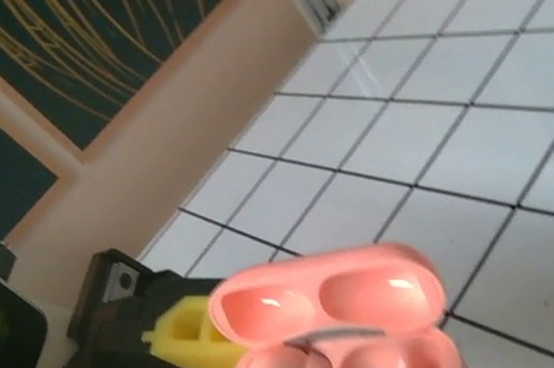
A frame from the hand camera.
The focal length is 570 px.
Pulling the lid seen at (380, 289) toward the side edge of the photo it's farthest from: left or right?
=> Left
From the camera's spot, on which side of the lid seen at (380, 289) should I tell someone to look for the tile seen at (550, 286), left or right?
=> Right
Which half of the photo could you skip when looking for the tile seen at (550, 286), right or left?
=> Left
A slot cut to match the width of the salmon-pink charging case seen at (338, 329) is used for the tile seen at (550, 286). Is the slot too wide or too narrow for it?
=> Too narrow
